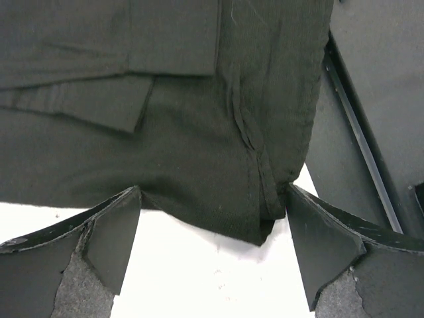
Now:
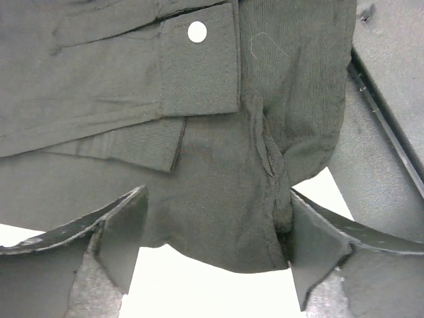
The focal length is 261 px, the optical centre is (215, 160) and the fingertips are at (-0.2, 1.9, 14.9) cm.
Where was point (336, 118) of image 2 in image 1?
[311, 96]
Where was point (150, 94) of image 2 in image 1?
[115, 45]
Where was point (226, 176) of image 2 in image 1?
[200, 143]
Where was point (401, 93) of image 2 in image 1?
[364, 73]
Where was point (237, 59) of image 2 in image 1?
[218, 19]
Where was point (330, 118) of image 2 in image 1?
[305, 96]
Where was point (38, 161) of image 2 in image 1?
out of view
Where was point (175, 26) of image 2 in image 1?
out of view
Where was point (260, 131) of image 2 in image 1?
[237, 102]
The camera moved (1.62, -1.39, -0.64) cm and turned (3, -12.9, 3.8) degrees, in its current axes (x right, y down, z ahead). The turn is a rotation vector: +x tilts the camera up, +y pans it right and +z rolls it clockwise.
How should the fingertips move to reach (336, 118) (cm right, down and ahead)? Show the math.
In image 1: (311, 96)
Lens distortion: small
Without the rotation = (311, 96) rotated by (-3, 12.9, -3.8) degrees = (378, 95)
Disparity in x = 378 - 336 = 42 px
Pixels from centre = 378 - 215 = 163 px
Depth = (focal length * move right - pixels from centre * move ahead) / disparity = (261 * 1.62 - 163 * (-0.64)) / 42 = (422.82 - (-104.32)) / 42 = 527.14 / 42 = 12.6 cm
Right of the camera = (x - centre x) * depth / focal length = (336 - 215) * 12.6 / 261 = 5.8 cm
Down from the camera = (y - centre y) * depth / focal length = (118 - 160) * 12.6 / 261 = -2.0 cm
Offset = (right, down, depth) - fingertips = (5.8, -2.0, 12.6) - (-0.2, 1.9, 14.9) = (6.0, -3.9, -2.3) cm
Would the fingertips close on that exact spot? no
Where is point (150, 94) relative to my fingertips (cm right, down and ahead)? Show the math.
In image 1: (115, 45)
Lens distortion: small
Without the rotation = (115, 45) rotated by (-3, 12.9, -3.8) degrees = (173, 72)
Disparity in x = 173 - 150 = 23 px
Pixels from centre = 173 - 215 = -42 px
Depth = (focal length * move right - pixels from centre * move ahead) / disparity = (261 * 1.62 - (-42) * (-0.64)) / 23 = (422.82 - 26.88) / 23 = 395.94 / 23 = 17.2 cm
Right of the camera = (x - centre x) * depth / focal length = (150 - 215) * 17.2 / 261 = -4.3 cm
Down from the camera = (y - centre y) * depth / focal length = (94 - 160) * 17.2 / 261 = -4.3 cm
Offset = (right, down, depth) - fingertips = (-4.3, -4.3, 17.2) - (-0.2, 1.9, 14.9) = (-4.1, -6.2, 2.3) cm
Would the fingertips close on that exact spot? no
